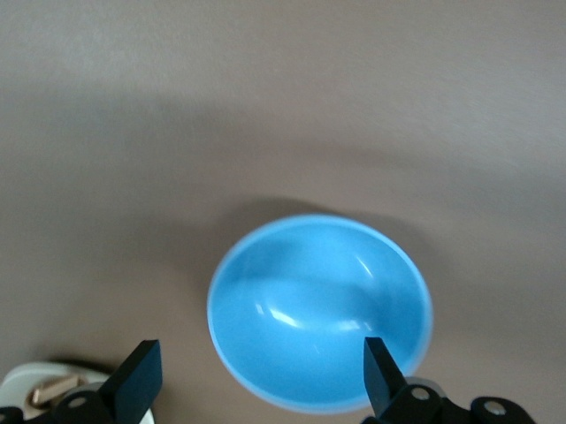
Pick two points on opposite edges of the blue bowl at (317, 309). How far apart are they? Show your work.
Real size ≈ 13.6 cm
Edges: (232, 374), (403, 251)
Size in the image = √((403 - 232)² + (374 - 251)²) = 211 px
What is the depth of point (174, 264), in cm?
26.5
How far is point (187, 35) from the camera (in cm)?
21.9
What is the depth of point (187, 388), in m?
0.299
